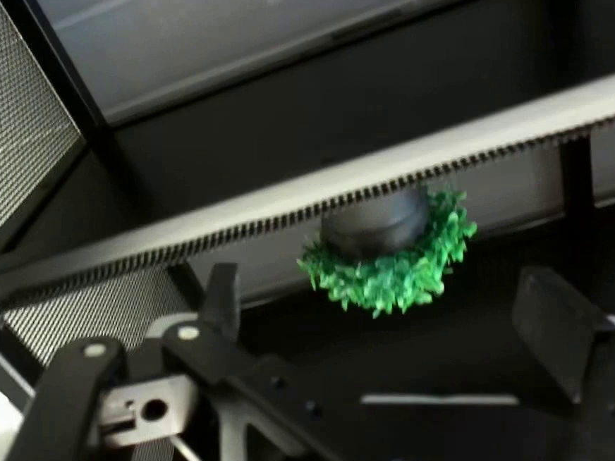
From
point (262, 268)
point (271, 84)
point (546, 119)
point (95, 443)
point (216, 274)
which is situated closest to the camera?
point (95, 443)

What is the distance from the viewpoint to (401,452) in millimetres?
74

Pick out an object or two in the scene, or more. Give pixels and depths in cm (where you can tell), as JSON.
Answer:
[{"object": "dark-framed cabinet", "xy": [317, 135], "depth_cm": 39.0}, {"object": "green plant", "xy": [387, 279]}]

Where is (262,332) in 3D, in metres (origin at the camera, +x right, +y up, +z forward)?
(-0.065, -0.145, 0.736)

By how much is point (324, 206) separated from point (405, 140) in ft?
0.227

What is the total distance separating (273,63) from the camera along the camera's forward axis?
0.555m

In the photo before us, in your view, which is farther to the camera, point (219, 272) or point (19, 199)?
point (19, 199)

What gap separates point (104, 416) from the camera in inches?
3.75

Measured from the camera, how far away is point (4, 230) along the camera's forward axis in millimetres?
425

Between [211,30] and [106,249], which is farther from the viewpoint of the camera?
[211,30]

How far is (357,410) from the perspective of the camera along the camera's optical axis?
83mm

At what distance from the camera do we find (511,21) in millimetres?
447

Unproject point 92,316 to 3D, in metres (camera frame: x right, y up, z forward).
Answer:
(-0.222, -0.090, 0.525)

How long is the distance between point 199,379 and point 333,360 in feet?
1.905

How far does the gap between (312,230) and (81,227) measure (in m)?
0.362

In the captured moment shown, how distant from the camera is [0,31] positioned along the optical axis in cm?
49.8

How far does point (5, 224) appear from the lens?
43.1 cm
